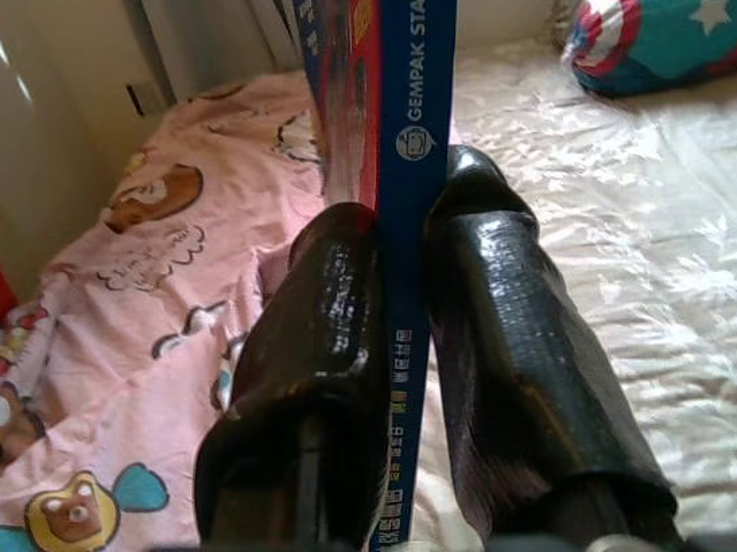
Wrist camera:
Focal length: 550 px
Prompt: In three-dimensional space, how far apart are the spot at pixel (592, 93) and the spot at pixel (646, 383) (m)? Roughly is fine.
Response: They're about 0.74 m apart.

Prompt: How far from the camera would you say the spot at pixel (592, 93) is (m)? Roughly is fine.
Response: 1.07 m or so.

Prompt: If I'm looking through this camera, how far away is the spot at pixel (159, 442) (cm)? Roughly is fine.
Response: Close to 50 cm.

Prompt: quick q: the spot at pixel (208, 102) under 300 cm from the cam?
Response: Yes.

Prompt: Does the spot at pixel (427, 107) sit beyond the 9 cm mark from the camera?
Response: No.

